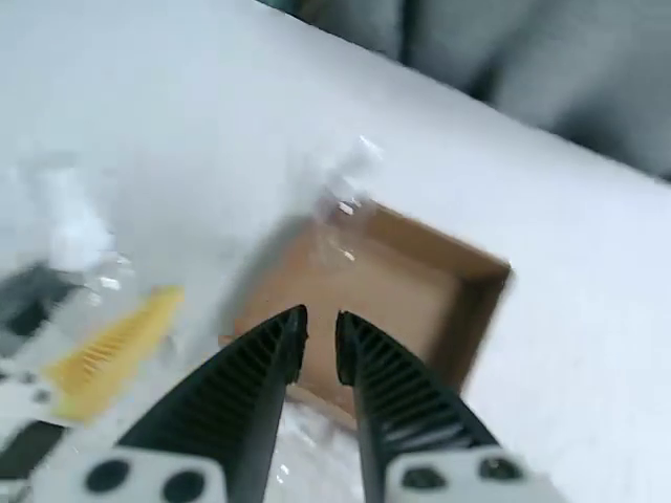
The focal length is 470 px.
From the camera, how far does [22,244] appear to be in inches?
15.24

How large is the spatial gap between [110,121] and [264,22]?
0.185m

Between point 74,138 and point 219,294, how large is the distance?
0.207 metres

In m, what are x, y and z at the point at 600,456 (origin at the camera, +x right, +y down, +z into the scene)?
(0.181, 0.145, 0.335)

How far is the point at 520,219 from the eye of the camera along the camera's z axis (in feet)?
1.341

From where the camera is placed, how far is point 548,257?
1.297 feet

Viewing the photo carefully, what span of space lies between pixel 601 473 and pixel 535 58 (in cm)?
32.6

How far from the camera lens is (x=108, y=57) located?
0.471 m

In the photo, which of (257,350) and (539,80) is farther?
(539,80)

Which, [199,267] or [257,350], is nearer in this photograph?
[257,350]

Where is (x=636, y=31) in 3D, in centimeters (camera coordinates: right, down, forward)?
(21.0, -15.8, 33.9)

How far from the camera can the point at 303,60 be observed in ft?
1.551

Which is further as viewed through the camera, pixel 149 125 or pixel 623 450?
pixel 149 125

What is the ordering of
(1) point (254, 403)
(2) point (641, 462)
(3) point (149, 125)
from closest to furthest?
1. (1) point (254, 403)
2. (2) point (641, 462)
3. (3) point (149, 125)

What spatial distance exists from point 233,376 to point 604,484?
334mm

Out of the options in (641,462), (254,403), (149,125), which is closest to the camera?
(254,403)

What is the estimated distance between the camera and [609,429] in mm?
342

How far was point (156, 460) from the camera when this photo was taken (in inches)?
2.87

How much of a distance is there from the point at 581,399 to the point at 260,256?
10.59 inches

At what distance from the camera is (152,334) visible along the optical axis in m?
0.197

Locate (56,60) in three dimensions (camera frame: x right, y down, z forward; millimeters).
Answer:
(-286, -190, 468)

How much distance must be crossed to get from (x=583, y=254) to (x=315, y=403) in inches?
9.97

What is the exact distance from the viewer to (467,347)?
13.34 inches
